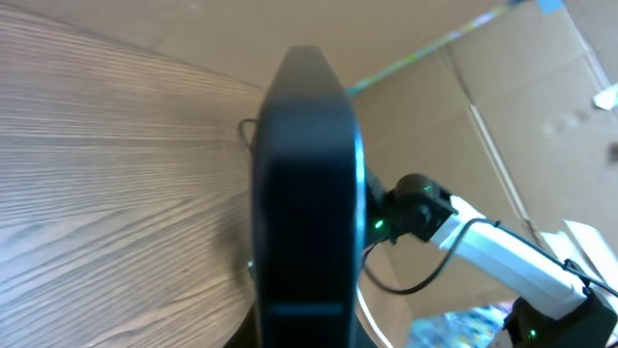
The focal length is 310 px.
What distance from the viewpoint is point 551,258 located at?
383 mm

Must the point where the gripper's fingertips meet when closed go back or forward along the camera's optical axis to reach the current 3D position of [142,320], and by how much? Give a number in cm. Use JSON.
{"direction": "forward", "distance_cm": 24.1}

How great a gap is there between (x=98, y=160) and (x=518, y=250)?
1.674 feet

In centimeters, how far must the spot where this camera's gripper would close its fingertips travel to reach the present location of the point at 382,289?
86.3

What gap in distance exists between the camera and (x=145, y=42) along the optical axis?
493 millimetres

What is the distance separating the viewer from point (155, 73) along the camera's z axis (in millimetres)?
505

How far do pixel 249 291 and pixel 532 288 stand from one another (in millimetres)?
380

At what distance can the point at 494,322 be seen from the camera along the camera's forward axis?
0.972 m

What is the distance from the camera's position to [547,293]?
1.206ft

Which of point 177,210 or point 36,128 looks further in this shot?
point 177,210

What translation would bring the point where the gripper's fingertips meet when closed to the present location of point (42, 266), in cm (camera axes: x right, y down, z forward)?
(-24.4, 5.0, 18.8)

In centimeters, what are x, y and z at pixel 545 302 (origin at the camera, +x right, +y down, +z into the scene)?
(28.1, 15.2, 37.1)

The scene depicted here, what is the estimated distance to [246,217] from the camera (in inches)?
21.66

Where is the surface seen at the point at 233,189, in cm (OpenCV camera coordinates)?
(-13.4, 2.7, 55.0)

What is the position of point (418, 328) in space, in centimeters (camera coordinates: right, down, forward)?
(37.5, 52.9, 107.6)

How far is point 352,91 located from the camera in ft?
3.701

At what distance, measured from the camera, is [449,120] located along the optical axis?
100.1cm

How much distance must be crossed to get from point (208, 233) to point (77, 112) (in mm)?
225

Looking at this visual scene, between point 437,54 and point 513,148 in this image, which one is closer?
point 513,148

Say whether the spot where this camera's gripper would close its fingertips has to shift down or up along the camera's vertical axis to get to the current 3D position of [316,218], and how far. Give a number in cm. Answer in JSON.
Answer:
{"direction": "up", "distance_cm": 2.7}

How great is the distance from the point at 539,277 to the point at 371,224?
204 millimetres

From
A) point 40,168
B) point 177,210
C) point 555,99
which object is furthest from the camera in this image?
point 555,99

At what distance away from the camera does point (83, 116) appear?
37.3cm

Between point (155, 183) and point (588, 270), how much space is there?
111.3 cm

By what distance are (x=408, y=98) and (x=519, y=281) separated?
0.786 metres

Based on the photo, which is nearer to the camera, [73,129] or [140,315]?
[140,315]

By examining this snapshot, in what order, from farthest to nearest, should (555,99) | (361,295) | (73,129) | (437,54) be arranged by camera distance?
1. (437,54)
2. (555,99)
3. (361,295)
4. (73,129)
